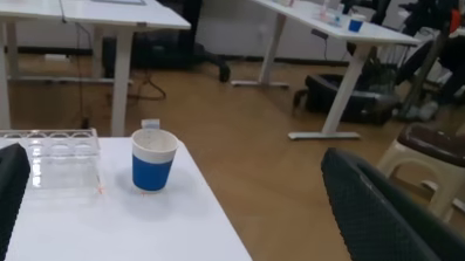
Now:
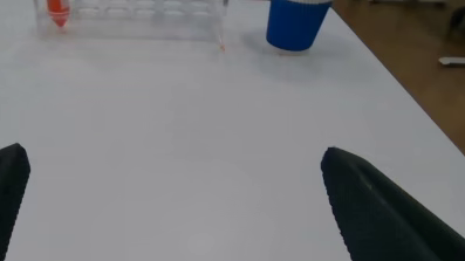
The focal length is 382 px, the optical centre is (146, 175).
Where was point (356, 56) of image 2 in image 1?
[197, 190]
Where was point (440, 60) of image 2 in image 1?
[289, 134]
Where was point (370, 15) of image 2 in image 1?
[235, 97]
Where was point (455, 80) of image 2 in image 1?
[300, 150]
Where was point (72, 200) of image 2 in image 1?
out of view
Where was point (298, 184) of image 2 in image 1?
out of view
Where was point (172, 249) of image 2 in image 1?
out of view
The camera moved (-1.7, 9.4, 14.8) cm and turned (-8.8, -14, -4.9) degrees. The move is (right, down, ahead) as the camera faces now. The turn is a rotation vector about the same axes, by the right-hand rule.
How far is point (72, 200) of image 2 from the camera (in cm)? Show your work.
In image 1: out of view, so can't triangulate
Depth by eye: about 29.8 cm
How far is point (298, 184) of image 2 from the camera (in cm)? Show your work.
In image 1: out of view, so can't triangulate
Depth by eye: about 31.7 cm
